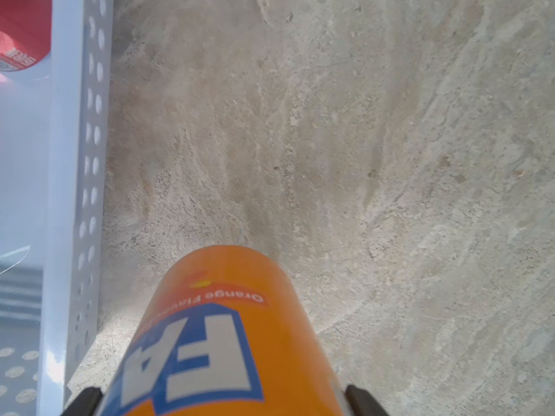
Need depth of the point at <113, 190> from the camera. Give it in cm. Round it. 19 cm
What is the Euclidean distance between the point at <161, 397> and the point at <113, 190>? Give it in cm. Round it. 15 cm
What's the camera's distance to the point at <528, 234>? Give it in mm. 232 mm
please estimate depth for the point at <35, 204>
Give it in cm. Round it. 18 cm
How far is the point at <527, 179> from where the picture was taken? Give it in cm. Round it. 23 cm
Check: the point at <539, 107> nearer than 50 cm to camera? yes
